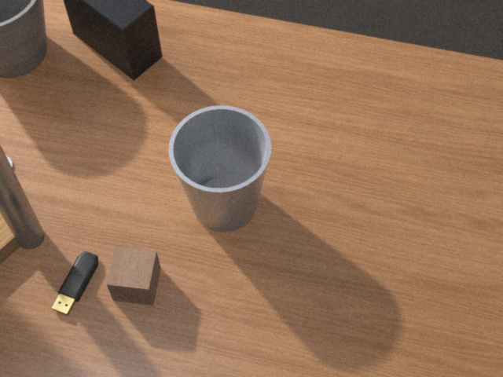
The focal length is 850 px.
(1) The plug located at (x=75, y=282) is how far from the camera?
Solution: 0.603 metres
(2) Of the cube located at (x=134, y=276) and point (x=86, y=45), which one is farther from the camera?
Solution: point (x=86, y=45)
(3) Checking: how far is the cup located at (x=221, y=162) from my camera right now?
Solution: 0.635 metres
